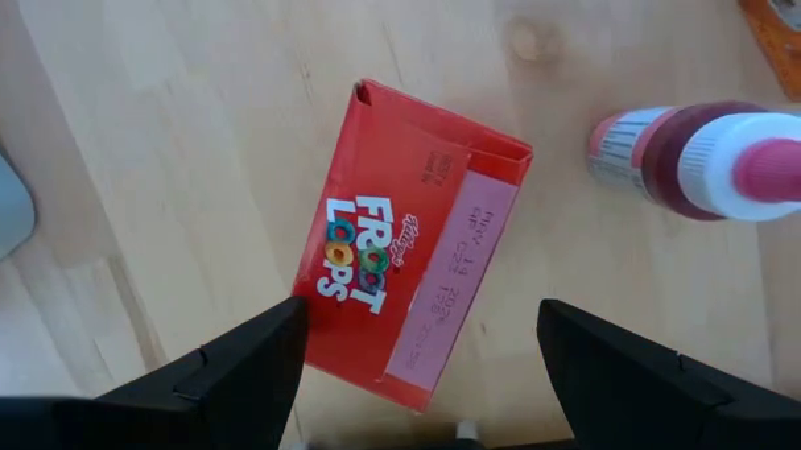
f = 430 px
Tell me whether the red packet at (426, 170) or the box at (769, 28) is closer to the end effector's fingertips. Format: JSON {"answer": "red packet"}
